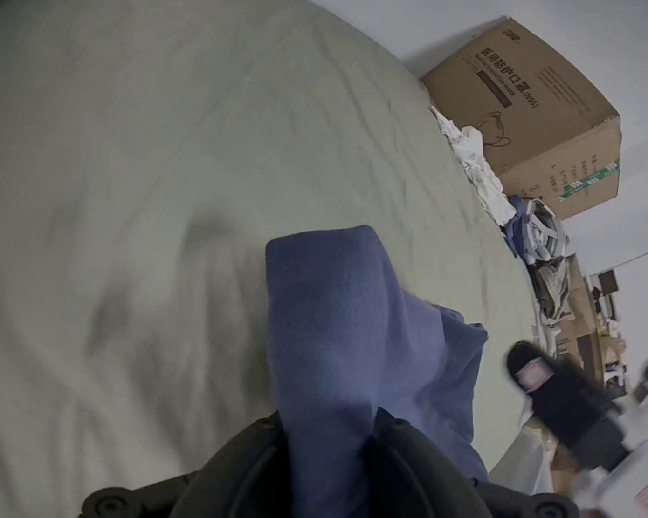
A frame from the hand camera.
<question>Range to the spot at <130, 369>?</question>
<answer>9.5 cm</answer>
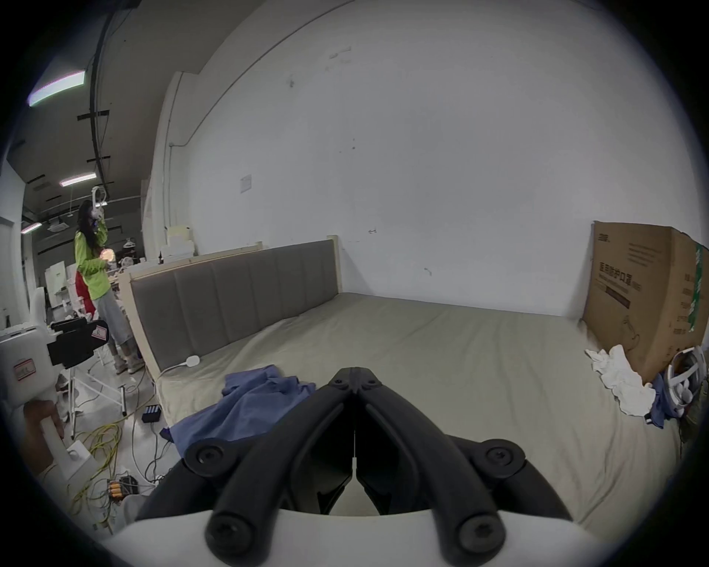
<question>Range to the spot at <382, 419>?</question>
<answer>6.8 cm</answer>
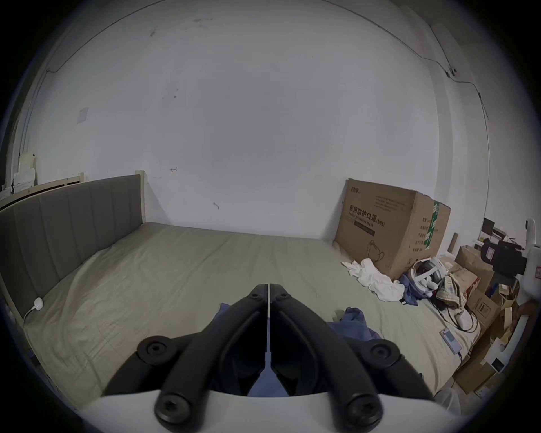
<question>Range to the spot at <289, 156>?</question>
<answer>101.5 cm</answer>
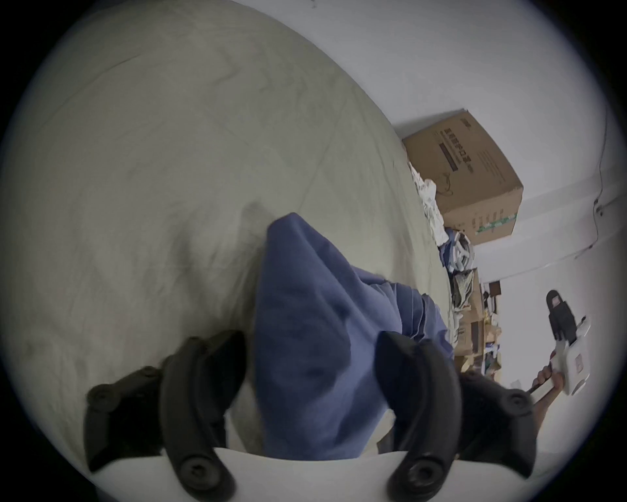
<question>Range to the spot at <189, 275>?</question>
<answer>8.5 cm</answer>
